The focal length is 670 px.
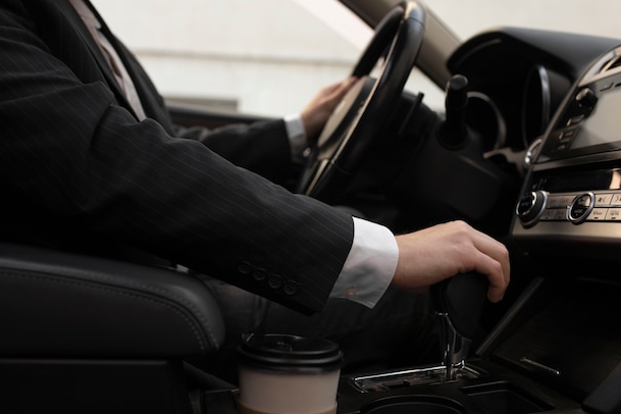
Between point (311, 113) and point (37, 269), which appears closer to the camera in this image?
point (37, 269)

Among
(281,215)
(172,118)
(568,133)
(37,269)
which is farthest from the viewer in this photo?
(172,118)

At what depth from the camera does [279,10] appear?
446 centimetres

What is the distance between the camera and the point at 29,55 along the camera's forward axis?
25.0 inches

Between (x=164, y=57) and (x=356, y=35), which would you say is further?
(x=164, y=57)

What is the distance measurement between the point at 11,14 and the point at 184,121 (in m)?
1.27

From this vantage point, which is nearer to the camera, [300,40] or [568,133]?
[568,133]

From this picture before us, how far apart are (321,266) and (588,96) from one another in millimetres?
493

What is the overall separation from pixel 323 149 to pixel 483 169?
0.98 ft

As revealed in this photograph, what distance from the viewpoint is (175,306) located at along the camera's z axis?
1.90ft

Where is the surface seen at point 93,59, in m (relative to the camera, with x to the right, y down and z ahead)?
(-0.25, -0.17, 0.77)

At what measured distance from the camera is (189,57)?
427cm

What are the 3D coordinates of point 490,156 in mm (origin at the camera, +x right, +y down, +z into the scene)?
(331, -92, 1234)

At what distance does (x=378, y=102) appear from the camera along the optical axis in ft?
3.18

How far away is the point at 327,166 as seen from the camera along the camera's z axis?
41.0 inches

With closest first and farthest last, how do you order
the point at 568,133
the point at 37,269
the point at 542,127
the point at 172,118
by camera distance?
1. the point at 37,269
2. the point at 568,133
3. the point at 542,127
4. the point at 172,118

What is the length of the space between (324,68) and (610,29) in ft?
9.22

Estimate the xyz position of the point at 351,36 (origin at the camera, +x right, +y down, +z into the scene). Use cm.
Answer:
(11, -46, 180)

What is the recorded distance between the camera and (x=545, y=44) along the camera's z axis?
44.6 inches

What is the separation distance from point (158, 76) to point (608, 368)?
145 inches

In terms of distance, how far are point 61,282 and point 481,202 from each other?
0.77m

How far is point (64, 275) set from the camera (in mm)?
563

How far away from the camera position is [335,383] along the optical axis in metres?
0.63
